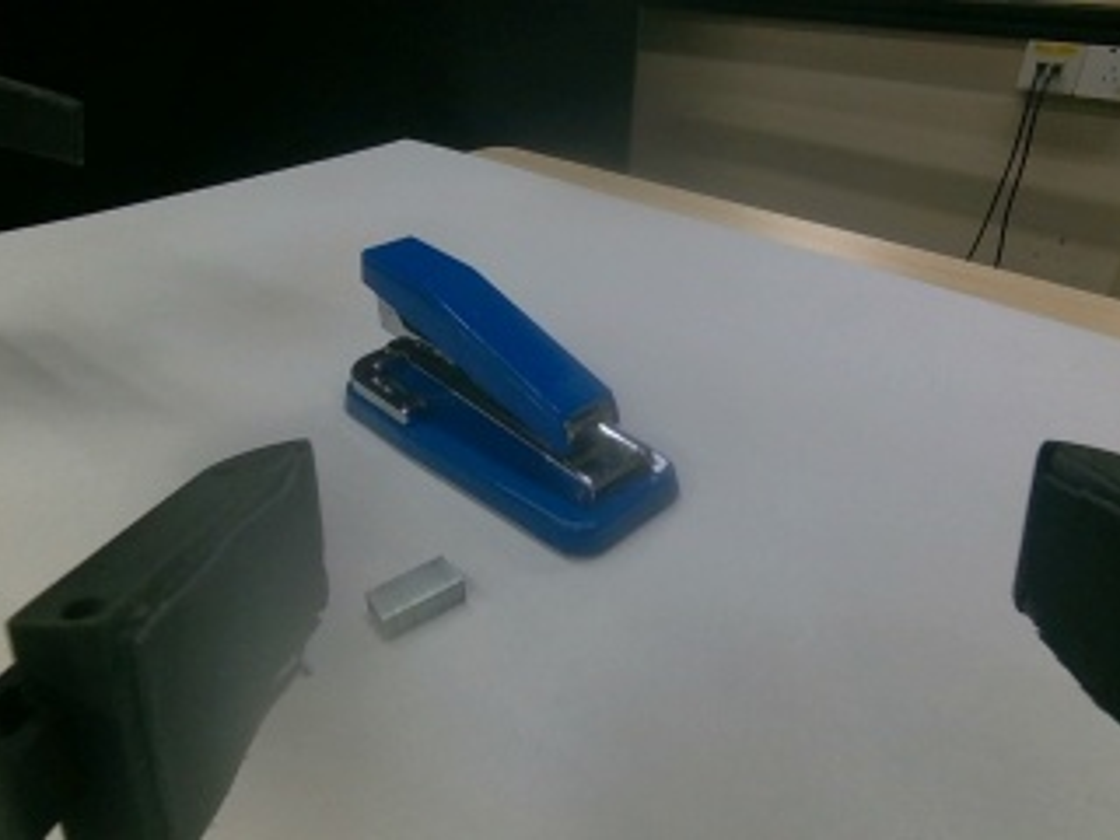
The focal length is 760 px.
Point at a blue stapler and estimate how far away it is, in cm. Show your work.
Pixel: (470, 393)
Edge pixels: (447, 478), (548, 335)
Size in the image = sqrt((548 - 447)^2 + (478 - 335)^2) = 175 px
Physical size: about 5.7 cm
Depth = focal length * physical size / size in the image = 760 * 5.7 / 175 = 24.8 cm
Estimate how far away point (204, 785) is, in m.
0.065
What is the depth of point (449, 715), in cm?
18.0
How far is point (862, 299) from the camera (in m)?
0.374
